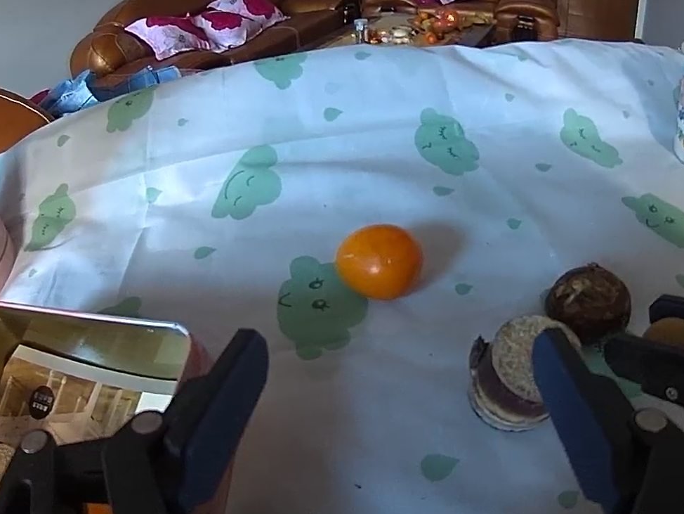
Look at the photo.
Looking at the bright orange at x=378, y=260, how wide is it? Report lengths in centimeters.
Approx. 3.9 cm

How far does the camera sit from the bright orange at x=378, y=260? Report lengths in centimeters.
Approx. 18.9 cm

